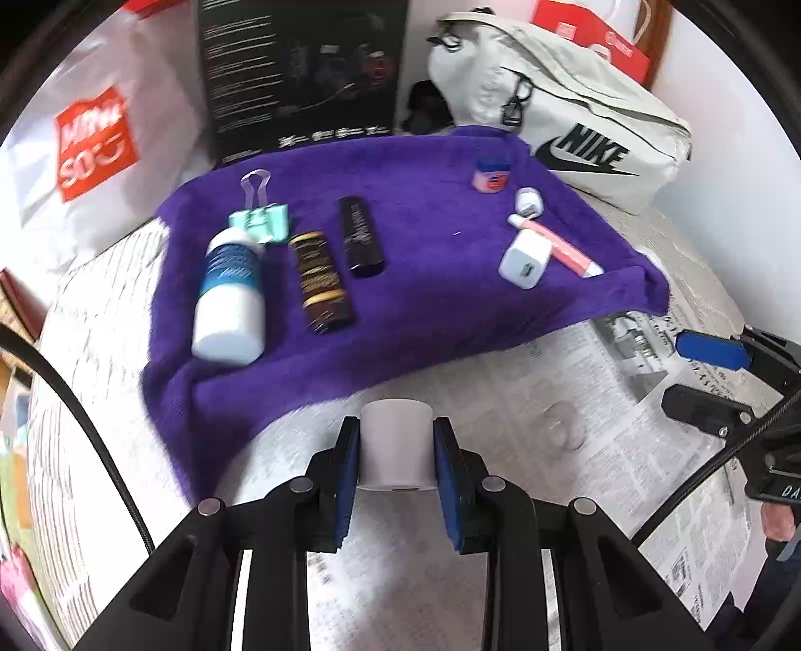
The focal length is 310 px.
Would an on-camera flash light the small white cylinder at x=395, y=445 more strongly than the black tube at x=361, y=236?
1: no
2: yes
2
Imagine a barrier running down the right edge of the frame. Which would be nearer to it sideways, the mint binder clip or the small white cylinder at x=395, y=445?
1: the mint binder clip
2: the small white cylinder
2
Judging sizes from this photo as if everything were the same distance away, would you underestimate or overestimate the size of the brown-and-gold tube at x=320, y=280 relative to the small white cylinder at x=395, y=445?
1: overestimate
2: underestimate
2
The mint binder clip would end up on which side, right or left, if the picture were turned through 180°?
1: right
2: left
1
